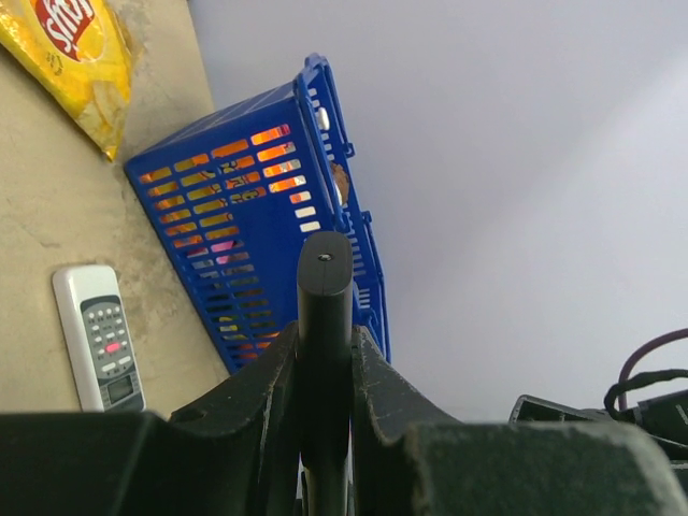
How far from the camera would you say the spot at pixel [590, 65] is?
I'd estimate 26.4 inches.
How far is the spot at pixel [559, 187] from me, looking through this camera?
Approximately 27.8 inches.
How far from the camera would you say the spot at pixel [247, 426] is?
It's about 2.5 inches away.
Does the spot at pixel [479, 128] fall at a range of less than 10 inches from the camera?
No.
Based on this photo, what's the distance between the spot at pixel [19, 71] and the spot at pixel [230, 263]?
Roughly 9.4 inches in a straight line.
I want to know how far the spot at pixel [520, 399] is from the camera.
9.4 inches, roughly.
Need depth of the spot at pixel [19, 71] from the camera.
The depth is 12.7 inches.
